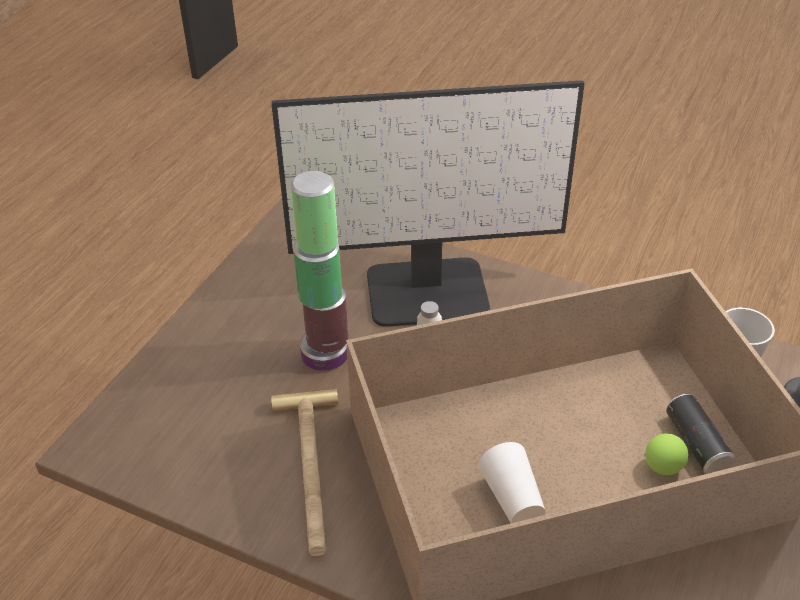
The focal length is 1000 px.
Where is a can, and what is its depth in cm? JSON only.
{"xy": [314, 212], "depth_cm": 152.4}
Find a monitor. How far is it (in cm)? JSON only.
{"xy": [434, 179], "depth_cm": 171.5}
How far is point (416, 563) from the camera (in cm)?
132.8
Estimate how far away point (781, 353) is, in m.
1.771
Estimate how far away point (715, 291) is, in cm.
303.6
